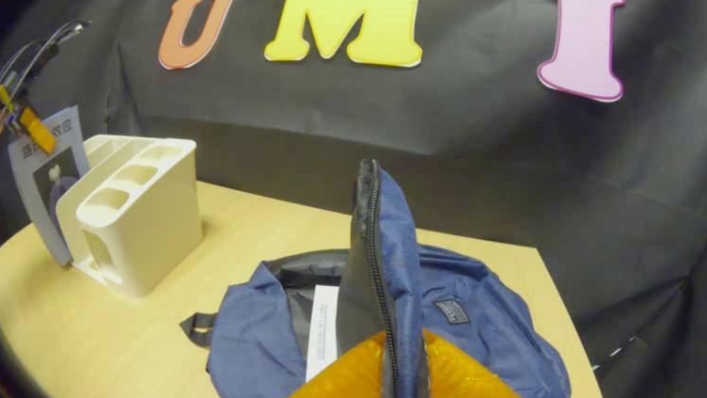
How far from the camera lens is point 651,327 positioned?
41.6 centimetres

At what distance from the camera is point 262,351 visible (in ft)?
0.937

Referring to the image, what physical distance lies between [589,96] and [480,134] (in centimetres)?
21.8

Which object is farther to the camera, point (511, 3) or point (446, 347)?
point (511, 3)

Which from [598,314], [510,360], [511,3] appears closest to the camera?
[510,360]

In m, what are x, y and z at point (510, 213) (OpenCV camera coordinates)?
(0.303, 0.026, 0.545)

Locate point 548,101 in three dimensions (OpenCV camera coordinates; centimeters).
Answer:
(32.1, -20.0, 42.9)

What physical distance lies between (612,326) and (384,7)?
0.953 metres

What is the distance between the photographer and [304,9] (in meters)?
0.552

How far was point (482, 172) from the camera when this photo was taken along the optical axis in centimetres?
52.9

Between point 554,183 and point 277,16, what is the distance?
706 mm

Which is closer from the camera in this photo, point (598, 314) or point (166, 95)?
point (598, 314)

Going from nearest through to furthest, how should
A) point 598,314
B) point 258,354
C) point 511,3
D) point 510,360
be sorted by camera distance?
point 510,360 < point 258,354 < point 511,3 < point 598,314

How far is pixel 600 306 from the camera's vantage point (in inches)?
19.43

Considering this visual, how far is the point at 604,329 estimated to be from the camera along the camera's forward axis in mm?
498

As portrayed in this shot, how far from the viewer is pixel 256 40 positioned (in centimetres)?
61.1

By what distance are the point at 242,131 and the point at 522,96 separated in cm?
59.5

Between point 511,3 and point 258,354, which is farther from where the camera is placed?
point 511,3

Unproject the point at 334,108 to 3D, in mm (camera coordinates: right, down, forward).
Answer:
(-42, -204, 594)

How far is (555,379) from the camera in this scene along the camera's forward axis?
212mm

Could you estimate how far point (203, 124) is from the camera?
72.0 centimetres

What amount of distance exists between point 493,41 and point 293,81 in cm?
39.9

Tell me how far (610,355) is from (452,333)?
2.171 feet
